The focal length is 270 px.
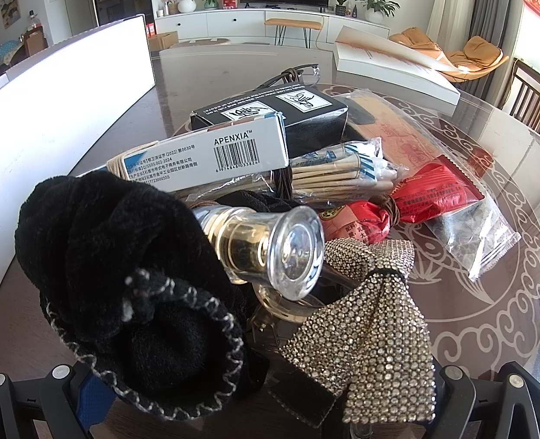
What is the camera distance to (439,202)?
0.12 meters

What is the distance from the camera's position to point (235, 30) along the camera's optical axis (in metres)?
2.23

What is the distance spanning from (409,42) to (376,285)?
2.29 meters

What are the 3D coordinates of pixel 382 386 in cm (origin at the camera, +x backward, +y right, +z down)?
(-5.3, 2.9, 4.1)

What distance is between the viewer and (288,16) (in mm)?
2055

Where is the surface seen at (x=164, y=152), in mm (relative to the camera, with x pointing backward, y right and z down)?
(-105, -44, -29)

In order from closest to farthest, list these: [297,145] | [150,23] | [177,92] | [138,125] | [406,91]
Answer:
[297,145] < [138,125] < [177,92] < [406,91] < [150,23]

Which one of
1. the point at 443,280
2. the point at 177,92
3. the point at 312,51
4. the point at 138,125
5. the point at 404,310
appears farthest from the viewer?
the point at 312,51

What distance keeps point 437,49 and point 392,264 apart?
1.97m

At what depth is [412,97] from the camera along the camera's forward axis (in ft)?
1.02

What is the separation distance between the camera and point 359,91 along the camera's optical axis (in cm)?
25.7

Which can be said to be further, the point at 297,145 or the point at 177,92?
the point at 177,92

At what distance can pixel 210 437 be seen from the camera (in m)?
0.08

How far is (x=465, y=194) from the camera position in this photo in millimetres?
126

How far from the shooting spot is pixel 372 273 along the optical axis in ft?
0.23

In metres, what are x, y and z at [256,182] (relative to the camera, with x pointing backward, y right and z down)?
(-0.120, -0.006, -0.017)

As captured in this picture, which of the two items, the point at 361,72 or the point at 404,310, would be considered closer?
the point at 404,310

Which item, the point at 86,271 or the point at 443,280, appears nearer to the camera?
the point at 86,271

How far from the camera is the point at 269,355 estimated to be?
104 mm

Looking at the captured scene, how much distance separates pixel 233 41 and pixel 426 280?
9.660ft

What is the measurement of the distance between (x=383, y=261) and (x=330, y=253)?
21mm

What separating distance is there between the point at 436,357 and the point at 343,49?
0.44 meters

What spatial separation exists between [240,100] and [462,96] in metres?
0.47
